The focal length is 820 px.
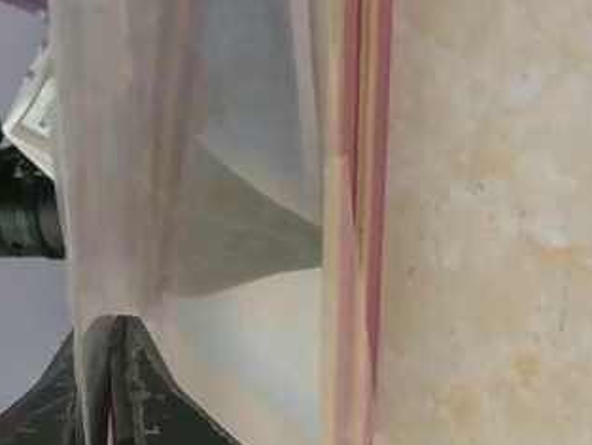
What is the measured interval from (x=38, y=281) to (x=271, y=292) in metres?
0.508

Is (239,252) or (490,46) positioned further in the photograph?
(239,252)

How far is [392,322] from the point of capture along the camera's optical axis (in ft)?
1.354

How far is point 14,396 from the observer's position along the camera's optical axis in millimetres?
898

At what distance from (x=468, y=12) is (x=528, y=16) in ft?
0.097

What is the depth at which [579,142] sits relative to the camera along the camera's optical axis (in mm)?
298

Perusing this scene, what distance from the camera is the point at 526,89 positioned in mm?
313

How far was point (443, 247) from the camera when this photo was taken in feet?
1.211

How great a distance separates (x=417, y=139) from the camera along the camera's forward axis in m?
0.370

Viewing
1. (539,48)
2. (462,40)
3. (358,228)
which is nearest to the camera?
(539,48)

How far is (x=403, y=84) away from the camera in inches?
14.59

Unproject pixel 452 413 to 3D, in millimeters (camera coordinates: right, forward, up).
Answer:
(67, 386, -85)

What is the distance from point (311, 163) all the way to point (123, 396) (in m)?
0.315

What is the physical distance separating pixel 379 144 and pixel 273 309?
0.393 ft

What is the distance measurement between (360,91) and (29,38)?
556 millimetres

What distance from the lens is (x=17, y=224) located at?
1.285 ft

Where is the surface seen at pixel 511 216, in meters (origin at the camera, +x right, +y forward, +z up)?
(0.079, 0.331, 0.002)

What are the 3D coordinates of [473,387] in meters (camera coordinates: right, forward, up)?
(0.073, 0.369, -0.070)

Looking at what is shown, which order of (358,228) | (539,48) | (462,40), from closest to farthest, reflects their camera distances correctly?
(539,48) → (462,40) → (358,228)

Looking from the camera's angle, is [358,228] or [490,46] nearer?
[490,46]

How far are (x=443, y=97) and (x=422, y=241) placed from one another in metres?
0.066

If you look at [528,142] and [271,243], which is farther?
[271,243]

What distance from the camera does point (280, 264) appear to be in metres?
0.426
